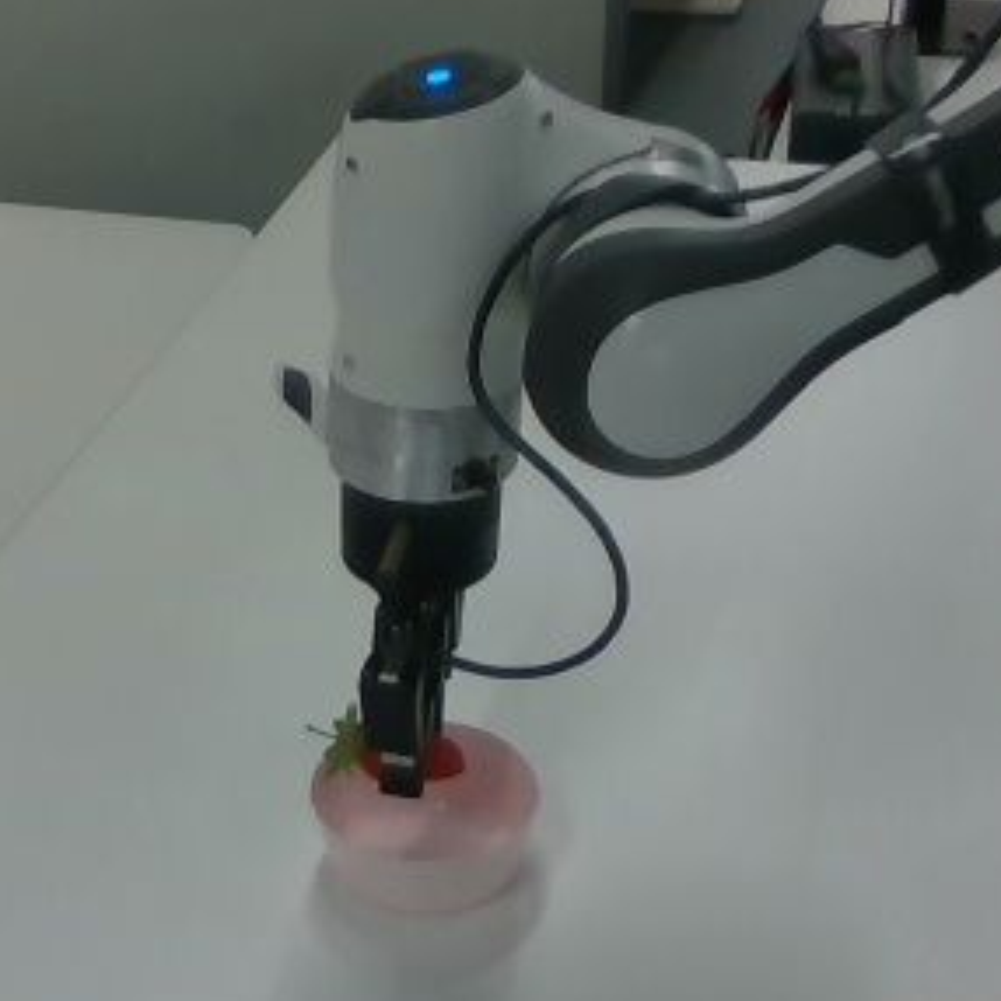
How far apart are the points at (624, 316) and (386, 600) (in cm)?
22.1
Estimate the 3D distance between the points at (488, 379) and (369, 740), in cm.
18.9
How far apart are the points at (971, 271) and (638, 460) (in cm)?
13.8
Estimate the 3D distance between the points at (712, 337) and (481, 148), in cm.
12.7
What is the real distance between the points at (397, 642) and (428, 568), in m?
0.041
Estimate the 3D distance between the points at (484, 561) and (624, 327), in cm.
20.0
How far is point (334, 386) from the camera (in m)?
0.932
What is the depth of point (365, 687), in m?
0.975
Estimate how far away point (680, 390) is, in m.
0.799
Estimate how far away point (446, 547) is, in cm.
95.7
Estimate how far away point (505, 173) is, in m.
0.855
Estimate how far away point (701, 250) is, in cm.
79.2
